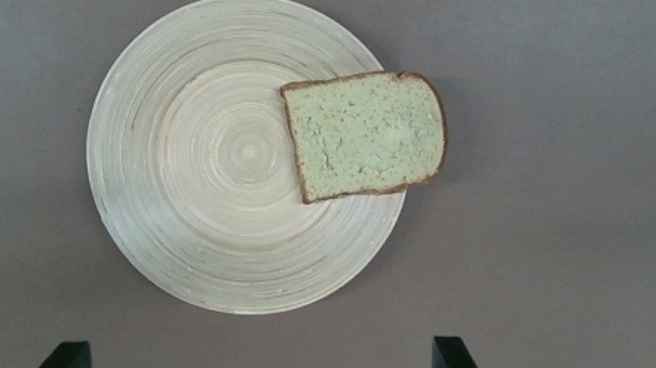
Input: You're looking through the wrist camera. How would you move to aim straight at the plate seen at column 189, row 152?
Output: 101mm left and 8mm up.
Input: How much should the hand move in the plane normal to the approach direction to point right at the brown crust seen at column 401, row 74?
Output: It's 97mm right and 83mm up.
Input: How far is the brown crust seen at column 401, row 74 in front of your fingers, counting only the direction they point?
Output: 347mm ahead.
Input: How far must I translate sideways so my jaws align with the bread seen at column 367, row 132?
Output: Estimate: 69mm right.
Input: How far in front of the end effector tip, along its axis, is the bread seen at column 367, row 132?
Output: Around 360mm to go.
